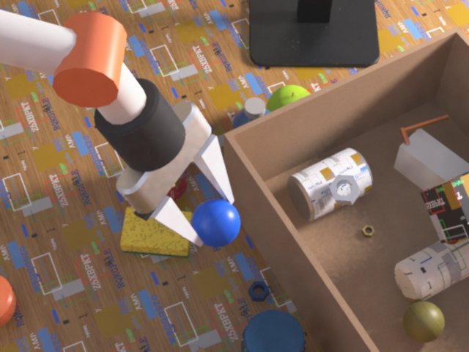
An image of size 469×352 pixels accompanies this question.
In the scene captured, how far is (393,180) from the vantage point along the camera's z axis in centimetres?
144.8

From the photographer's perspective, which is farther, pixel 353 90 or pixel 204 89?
pixel 204 89

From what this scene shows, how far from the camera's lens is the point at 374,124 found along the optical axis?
1.486 m

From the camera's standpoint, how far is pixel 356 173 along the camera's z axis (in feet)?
4.500

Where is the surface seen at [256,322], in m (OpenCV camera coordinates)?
(0.029, 0.187, 1.192)

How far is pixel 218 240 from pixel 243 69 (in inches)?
21.96

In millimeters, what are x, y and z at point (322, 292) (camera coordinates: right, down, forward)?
(113, 149, 1195)

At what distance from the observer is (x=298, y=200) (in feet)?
4.546

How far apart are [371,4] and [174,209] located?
2.532 ft

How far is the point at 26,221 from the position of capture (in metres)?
1.407

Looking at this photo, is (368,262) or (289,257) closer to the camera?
(289,257)

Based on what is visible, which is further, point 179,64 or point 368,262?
point 179,64

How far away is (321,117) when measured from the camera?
137.8 cm

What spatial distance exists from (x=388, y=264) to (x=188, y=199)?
0.315m

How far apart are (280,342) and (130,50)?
63.0 cm

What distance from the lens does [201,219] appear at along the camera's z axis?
1.065m

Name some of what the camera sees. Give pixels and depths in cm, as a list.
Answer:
- ball [216, 222]: 106.0 cm
- sponge [152, 237]: 136.4 cm

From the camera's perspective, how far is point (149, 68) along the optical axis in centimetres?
156.2
